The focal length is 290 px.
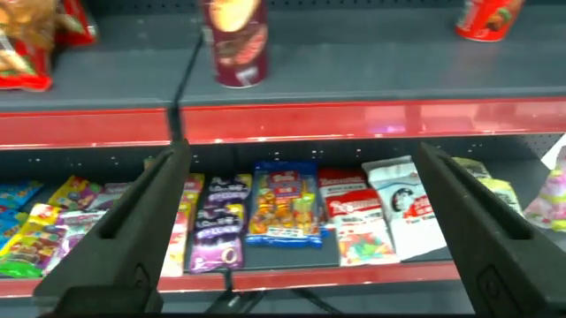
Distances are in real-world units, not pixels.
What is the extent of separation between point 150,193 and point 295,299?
92.9 cm

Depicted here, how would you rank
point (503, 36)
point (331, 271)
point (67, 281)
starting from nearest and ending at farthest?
point (67, 281)
point (503, 36)
point (331, 271)

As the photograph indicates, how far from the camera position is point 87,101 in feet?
0.988

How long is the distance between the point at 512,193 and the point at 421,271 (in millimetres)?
325

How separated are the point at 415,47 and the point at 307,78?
0.177m

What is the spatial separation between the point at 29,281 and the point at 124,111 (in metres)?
0.563

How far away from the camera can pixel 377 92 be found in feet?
1.009

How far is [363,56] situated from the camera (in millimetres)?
374

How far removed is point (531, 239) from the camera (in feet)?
0.254

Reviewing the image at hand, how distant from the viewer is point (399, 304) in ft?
3.009

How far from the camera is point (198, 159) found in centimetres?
73.4

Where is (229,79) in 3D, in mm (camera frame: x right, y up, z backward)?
(-59, 93, -314)

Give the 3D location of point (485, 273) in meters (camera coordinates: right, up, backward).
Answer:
(0.057, -0.031, -0.082)

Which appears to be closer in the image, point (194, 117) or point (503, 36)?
point (194, 117)

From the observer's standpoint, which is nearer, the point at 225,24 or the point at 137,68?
the point at 225,24

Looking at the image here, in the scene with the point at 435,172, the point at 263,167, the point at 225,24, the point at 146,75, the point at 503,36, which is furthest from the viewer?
the point at 263,167

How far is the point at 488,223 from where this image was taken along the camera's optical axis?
83 millimetres

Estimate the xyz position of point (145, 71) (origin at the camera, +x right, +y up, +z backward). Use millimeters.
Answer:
(-168, 114, -350)

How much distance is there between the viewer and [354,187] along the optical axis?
27.42 inches

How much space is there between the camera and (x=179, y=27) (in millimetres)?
456

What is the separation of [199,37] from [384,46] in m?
0.265

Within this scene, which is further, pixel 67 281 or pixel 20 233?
pixel 20 233

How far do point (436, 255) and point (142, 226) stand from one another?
2.183 feet
